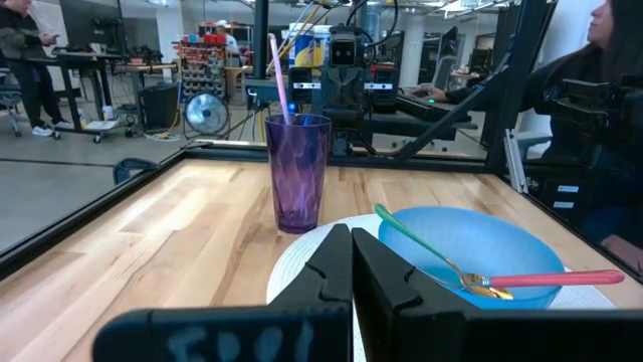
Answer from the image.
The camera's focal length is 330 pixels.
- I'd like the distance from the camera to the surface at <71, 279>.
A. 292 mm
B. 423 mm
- A.
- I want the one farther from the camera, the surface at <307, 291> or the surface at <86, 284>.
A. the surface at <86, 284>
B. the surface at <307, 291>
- A.
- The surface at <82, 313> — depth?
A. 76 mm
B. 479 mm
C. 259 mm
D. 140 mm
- C.
